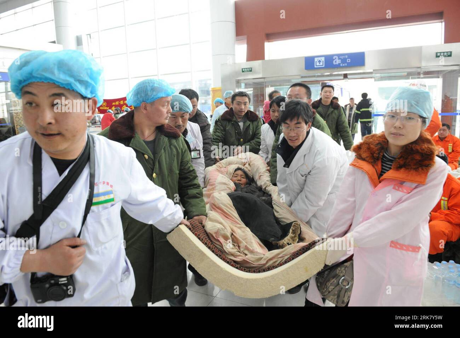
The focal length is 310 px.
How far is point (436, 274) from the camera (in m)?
2.52
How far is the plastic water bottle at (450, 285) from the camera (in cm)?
243.6
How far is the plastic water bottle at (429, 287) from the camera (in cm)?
245.5
